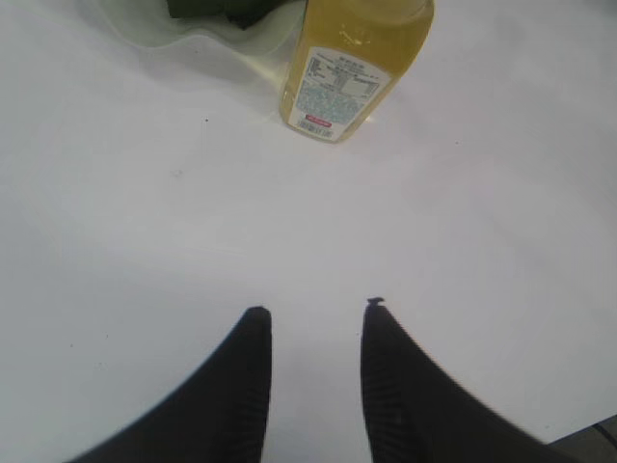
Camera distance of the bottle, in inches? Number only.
8.7
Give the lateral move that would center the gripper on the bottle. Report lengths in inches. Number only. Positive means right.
0.8
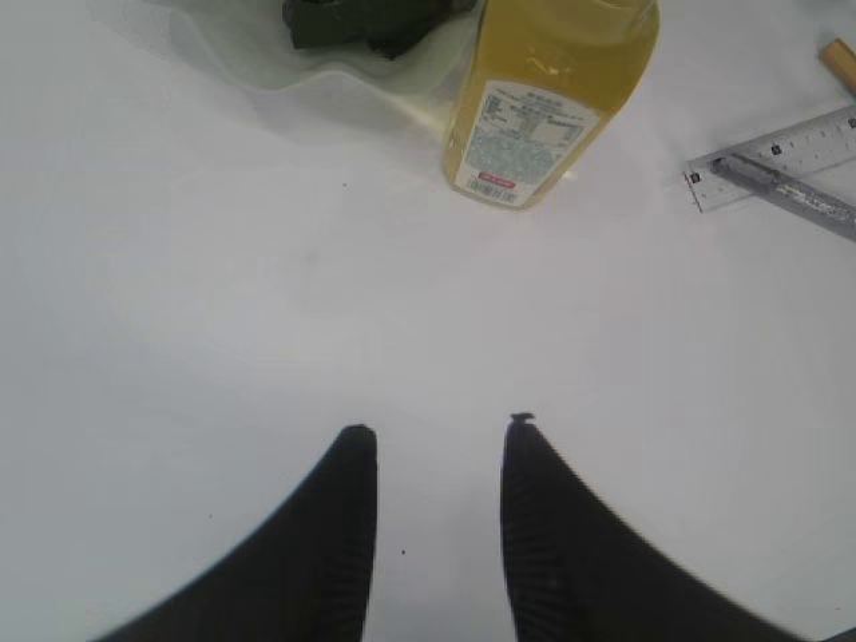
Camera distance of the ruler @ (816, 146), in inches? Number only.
14.7
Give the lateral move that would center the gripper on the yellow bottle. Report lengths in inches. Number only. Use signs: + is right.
1.6
